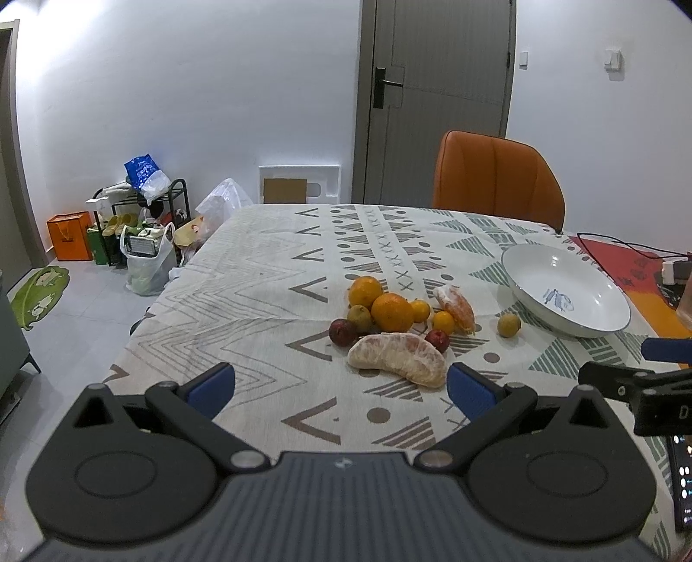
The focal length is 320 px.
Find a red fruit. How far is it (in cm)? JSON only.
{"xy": [342, 330], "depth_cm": 29.2}
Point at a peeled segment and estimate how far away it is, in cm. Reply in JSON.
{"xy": [407, 356], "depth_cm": 27.2}
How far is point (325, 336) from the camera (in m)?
0.31
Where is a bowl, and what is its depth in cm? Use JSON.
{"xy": [568, 293], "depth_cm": 38.3}
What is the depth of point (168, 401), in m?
0.08
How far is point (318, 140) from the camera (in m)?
1.62
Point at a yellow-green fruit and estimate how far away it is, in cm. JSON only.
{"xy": [359, 314], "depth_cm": 30.6}
